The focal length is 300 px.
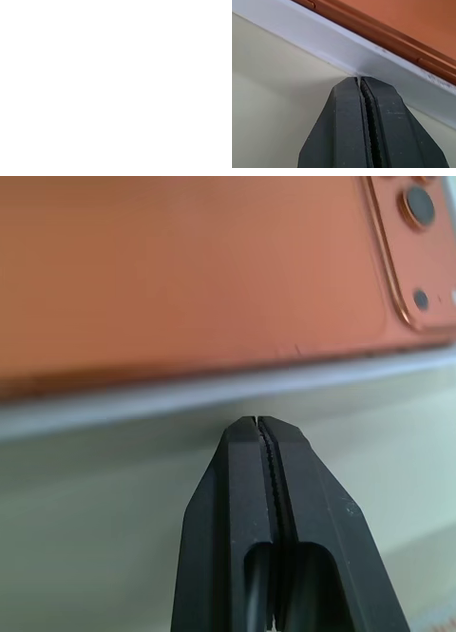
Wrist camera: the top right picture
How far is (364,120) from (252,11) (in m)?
0.06

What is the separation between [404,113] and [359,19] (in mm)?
33

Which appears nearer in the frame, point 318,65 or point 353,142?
point 353,142

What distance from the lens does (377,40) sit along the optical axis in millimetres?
93

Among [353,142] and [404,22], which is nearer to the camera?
[353,142]

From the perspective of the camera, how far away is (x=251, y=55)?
0.10 metres

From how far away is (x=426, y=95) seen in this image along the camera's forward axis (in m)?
0.10

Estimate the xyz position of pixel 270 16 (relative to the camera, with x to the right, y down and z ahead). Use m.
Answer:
(-0.024, -0.022, 0.096)

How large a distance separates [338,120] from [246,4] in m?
0.05

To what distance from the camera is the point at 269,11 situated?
9.4cm

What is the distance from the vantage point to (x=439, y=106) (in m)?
0.10

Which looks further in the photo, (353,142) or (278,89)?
(278,89)

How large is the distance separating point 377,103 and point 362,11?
0.101ft

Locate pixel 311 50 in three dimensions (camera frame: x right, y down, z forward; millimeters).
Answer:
(-11, -11, 102)

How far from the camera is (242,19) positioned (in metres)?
0.10

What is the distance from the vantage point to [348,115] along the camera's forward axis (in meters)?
0.07

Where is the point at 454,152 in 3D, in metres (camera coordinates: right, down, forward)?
(0.036, 0.022, 0.101)

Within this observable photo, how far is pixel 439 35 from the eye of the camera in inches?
3.79

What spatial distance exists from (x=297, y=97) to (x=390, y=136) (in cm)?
3.9

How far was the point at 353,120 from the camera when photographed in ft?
0.23
